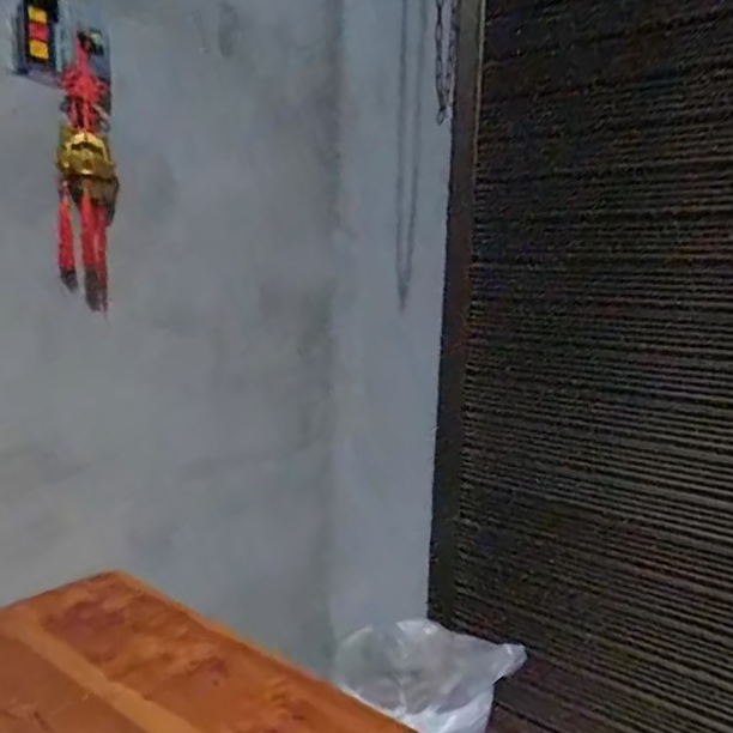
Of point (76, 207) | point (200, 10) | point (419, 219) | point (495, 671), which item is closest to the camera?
point (76, 207)

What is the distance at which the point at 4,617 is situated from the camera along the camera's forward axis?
2.750 feet

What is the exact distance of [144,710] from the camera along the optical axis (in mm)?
669

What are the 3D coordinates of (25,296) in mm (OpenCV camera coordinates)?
(-442, -91, 874)

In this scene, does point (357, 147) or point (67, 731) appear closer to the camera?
point (67, 731)

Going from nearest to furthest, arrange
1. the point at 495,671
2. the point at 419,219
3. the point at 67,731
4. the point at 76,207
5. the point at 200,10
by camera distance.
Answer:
the point at 67,731 < the point at 76,207 < the point at 200,10 < the point at 495,671 < the point at 419,219

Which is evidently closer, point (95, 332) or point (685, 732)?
point (95, 332)

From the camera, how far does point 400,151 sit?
132.6 cm

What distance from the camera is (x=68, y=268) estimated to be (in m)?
0.901

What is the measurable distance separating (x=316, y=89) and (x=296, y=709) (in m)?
0.982

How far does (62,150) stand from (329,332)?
590mm

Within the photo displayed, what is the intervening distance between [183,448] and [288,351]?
0.288 m

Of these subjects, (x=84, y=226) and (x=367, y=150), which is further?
(x=367, y=150)

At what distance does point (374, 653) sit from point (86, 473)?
1.964ft

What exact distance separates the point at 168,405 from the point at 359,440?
17.09 inches

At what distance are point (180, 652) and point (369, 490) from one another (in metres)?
0.672

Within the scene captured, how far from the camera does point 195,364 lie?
1.117 meters

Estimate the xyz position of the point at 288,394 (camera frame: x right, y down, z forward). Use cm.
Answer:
(-15.6, 5.6, 134.0)

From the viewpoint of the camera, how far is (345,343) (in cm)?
132.3

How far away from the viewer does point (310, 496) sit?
4.518ft

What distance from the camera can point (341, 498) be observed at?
139.6cm

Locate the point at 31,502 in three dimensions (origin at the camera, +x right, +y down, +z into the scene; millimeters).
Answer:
(-459, 186, 923)

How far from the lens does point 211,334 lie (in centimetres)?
113.5
